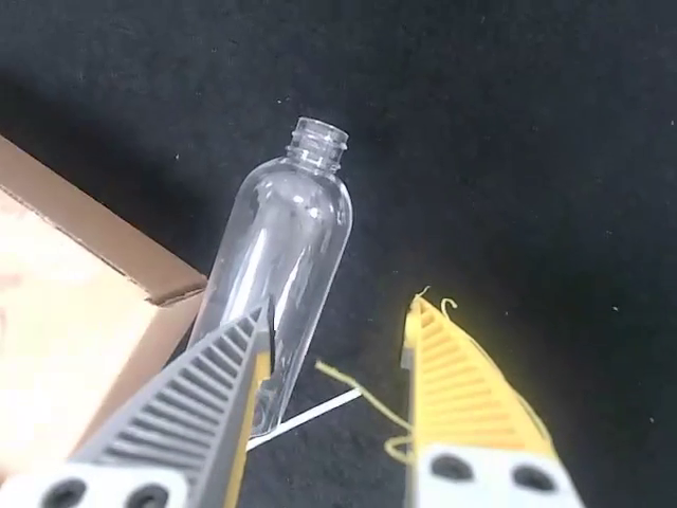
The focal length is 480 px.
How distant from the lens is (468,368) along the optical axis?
0.103 metres

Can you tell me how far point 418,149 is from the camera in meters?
0.194

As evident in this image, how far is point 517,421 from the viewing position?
87 millimetres

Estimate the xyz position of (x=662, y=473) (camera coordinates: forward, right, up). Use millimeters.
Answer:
(184, 130, -87)

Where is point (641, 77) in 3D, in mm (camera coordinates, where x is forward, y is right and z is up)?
(181, 119, 64)

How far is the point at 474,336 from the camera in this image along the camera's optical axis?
0.193 metres

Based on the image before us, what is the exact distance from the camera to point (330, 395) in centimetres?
20.4

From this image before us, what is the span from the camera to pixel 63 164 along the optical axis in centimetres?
22.0

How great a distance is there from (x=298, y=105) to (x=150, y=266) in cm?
8.9

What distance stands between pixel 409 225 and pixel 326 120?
5.6cm

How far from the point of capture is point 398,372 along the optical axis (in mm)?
198

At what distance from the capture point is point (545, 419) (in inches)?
7.47

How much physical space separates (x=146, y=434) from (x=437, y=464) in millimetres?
49

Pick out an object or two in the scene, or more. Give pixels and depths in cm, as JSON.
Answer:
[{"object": "uncapped bottle", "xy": [286, 242], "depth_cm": 17.0}, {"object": "thin white tube", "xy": [308, 413], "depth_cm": 20.5}]

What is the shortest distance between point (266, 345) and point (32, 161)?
161 mm
